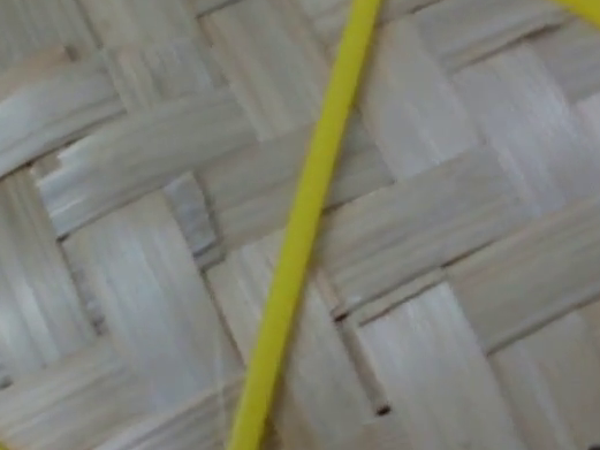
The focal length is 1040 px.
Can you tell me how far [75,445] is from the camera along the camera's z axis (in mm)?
128

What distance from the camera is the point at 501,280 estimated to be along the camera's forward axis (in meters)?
0.13

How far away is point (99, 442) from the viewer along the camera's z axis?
0.421 ft

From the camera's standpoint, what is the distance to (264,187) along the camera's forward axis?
135 mm

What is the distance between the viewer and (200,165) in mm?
136

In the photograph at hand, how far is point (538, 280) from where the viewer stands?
0.431 ft
